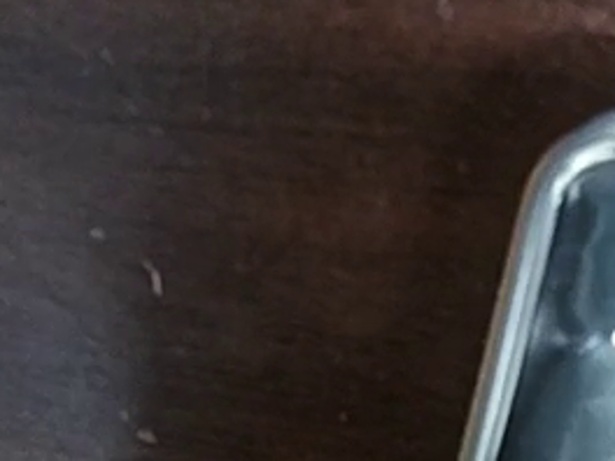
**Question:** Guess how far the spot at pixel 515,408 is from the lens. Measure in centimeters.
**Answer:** 9.1 centimeters.

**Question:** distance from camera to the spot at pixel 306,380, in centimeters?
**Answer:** 9.5 centimeters.

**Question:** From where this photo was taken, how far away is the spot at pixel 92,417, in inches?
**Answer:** 3.9 inches.

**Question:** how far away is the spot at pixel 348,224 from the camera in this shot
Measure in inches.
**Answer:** 3.6 inches.

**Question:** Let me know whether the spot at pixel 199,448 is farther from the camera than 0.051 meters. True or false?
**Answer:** True.

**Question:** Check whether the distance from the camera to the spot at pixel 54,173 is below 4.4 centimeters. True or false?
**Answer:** False.

